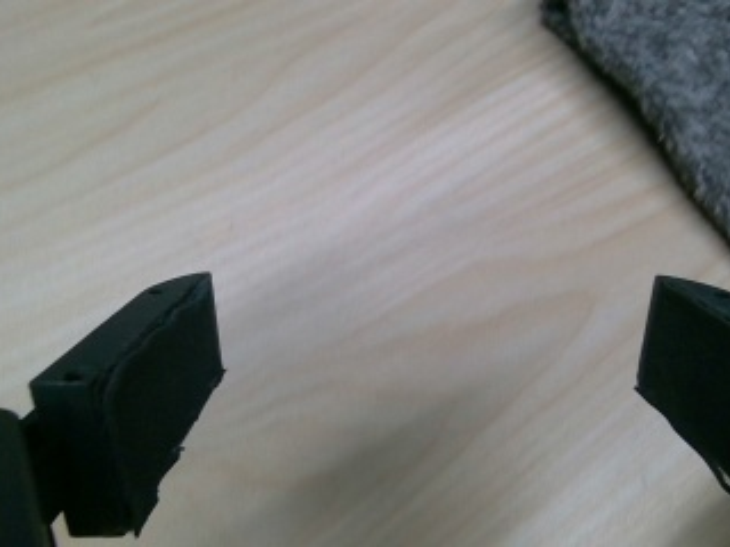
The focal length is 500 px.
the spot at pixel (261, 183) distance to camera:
16.8 centimeters
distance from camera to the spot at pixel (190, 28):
19.3 centimeters
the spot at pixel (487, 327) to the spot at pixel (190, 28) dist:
15.9 centimeters
